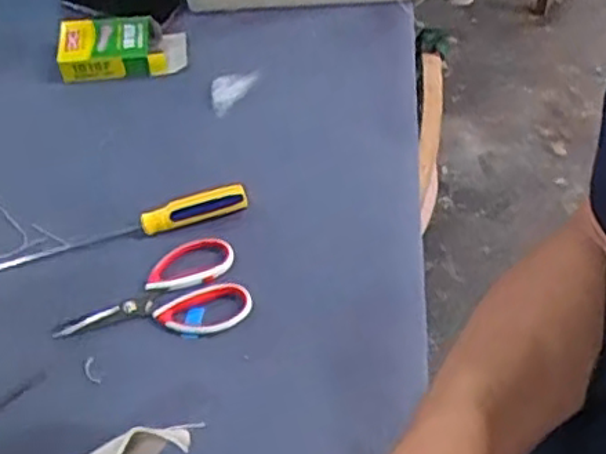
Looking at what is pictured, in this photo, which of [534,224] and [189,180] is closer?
[189,180]

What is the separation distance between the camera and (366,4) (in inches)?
39.34

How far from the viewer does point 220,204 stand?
2.677ft

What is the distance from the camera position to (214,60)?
90.4 cm

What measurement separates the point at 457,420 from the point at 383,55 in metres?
0.716

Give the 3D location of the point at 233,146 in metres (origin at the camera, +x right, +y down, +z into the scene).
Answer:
(-0.079, -0.092, 0.888)

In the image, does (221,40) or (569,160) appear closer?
(221,40)

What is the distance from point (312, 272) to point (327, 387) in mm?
120

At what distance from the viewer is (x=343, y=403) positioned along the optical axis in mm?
720

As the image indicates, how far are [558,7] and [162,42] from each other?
1.292 metres

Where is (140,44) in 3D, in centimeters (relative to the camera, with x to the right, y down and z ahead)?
(-19.6, -21.9, 93.1)

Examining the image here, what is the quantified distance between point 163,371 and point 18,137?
0.476 m

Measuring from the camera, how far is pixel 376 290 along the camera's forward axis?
2.569 feet

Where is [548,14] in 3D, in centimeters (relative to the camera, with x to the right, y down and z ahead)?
(59.8, -51.8, 191.8)

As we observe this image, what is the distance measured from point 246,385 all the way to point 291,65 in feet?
1.325

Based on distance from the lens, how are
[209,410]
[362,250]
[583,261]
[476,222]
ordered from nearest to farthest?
[583,261] → [209,410] → [362,250] → [476,222]

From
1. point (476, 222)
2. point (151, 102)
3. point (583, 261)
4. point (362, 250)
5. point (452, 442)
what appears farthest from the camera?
point (476, 222)

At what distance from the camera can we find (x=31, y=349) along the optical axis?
2.473 ft

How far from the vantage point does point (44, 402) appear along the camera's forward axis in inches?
28.22

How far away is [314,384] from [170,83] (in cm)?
41.2

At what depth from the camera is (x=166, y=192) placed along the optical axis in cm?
99.9

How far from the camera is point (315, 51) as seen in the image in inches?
37.23

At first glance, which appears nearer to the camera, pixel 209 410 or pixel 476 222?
pixel 209 410
